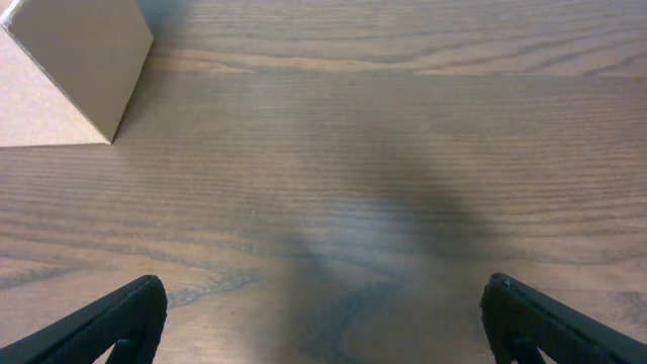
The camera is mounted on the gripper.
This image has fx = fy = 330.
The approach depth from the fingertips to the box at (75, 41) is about 16 cm.
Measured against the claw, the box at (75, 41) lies left.
